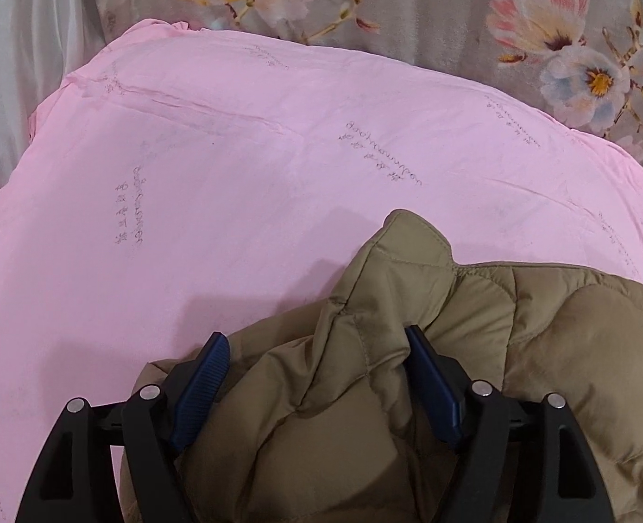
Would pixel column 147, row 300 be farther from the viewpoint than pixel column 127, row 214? no
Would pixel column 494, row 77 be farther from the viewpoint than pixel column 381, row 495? yes
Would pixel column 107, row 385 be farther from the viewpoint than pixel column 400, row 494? yes
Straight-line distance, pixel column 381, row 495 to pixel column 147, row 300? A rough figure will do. 150 mm
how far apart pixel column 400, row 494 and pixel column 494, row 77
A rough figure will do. 549 mm
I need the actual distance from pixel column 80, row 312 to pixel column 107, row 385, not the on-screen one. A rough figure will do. 54 mm
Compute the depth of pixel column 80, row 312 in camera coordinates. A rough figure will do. 126 mm
